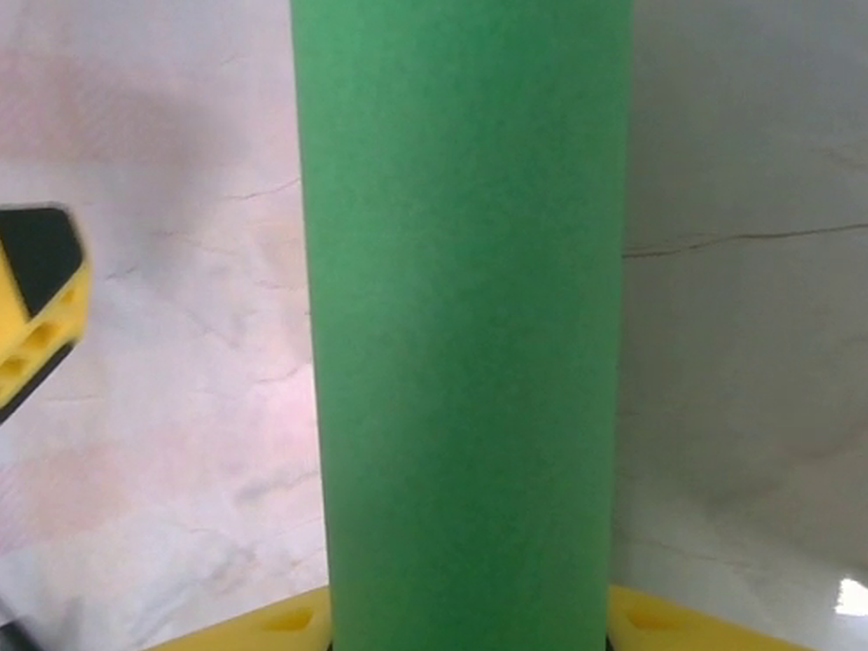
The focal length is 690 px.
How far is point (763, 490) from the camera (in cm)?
10.7
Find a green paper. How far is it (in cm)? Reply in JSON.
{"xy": [462, 60], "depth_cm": 5.4}
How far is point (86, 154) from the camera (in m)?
0.243
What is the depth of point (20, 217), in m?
0.163
